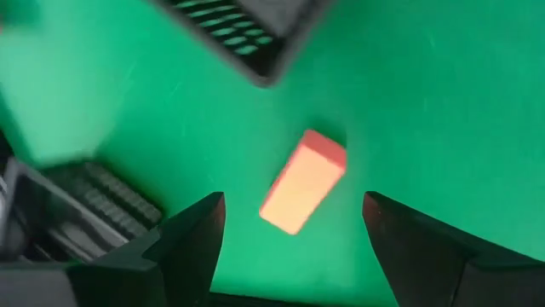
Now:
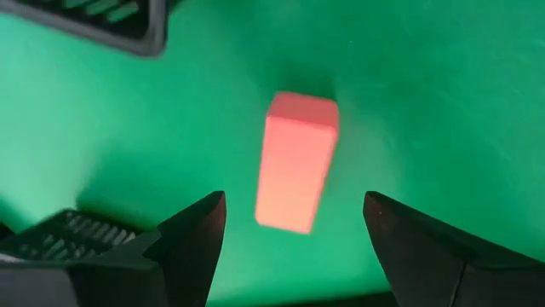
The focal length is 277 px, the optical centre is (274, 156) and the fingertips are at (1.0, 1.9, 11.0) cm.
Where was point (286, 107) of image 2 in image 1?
[312, 141]
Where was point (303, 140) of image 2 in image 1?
[319, 168]
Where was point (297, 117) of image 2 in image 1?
[319, 151]
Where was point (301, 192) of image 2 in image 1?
[302, 203]
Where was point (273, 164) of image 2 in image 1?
[292, 177]
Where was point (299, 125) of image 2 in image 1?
[320, 157]
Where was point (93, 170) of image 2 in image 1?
[114, 129]
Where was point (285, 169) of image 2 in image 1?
[299, 183]
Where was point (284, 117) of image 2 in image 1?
[310, 147]
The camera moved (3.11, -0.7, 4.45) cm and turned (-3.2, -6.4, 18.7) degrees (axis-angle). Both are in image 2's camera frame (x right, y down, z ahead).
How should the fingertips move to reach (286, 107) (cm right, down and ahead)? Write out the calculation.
Same point in image 1: (312, 141)
Lens distortion: small
Corrected for the turn = (312, 141) rotated by (3.2, 6.4, -18.7) degrees = (334, 108)
Shift in x = 334 - 286 = 48 px
Pixels from centre = 334 - 274 = 60 px
Depth = (focal length * move right - pixels from centre * move ahead) / shift = (277 * 3.11 - 60 * 4.45) / 48 = (861.47 - 267) / 48 = 594.47 / 48 = 12.4 cm
Right of the camera = (x - centre x) * depth / focal length = (286 - 274) * 12.4 / 277 = 0.5 cm
Down from the camera = (y - centre y) * depth / focal length = (107 - 156) * 12.4 / 277 = -2.2 cm
From the fingertips = (right, down, depth) - fingertips = (0.5, -2.2, 12.4) - (1.0, 1.9, 11.0) = (-0.5, -4.1, 1.4) cm
If I closed now, would that point be between the fingertips? no
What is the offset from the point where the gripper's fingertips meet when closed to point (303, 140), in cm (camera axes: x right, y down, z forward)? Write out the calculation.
Same point in image 1: (319, 168)
Lens distortion: small
Corrected for the turn = (319, 168) rotated by (3.2, 6.4, -18.7) degrees = (350, 132)
Shift in x = 350 - 303 = 47 px
Pixels from centre = 350 - 274 = 76 px
Depth = (focal length * move right - pixels from centre * move ahead) / shift = (277 * 3.11 - 76 * 4.45) / 47 = (861.47 - 338.2) / 47 = 523.27 / 47 = 11.1 cm
Right of the camera = (x - centre x) * depth / focal length = (303 - 274) * 11.1 / 277 = 1.2 cm
Down from the camera = (y - centre y) * depth / focal length = (140 - 156) * 11.1 / 277 = -0.6 cm
From the fingertips = (right, down, depth) - fingertips = (1.2, -0.6, 11.1) - (1.0, 1.9, 11.0) = (0.2, -2.5, 0.1) cm
If I closed now, would that point be between the fingertips? no
